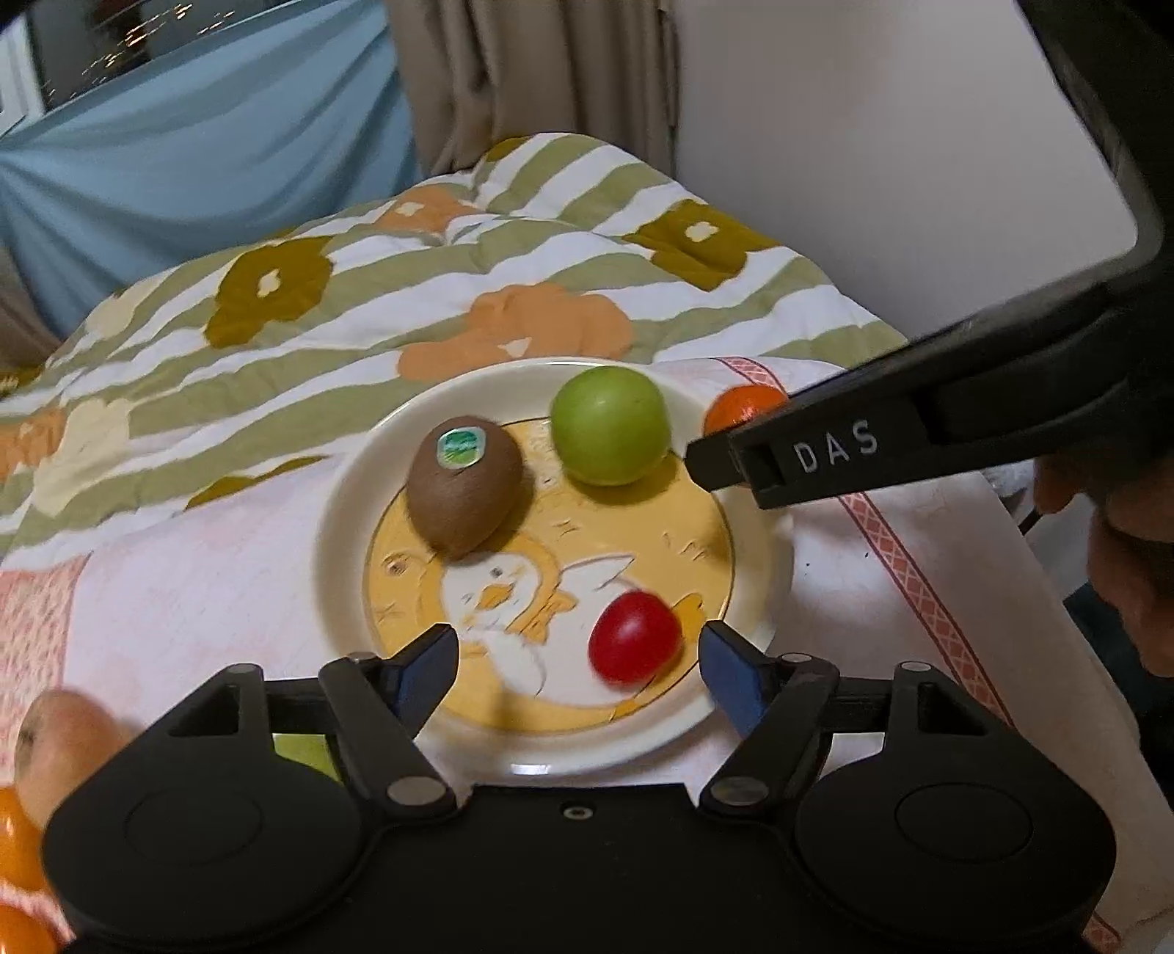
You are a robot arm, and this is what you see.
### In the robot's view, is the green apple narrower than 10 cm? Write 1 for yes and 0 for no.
1

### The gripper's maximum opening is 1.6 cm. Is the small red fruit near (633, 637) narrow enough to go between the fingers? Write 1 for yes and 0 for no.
0

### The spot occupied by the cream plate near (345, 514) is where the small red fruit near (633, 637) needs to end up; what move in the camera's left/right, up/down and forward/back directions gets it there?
12 cm left, 4 cm up and 4 cm forward.

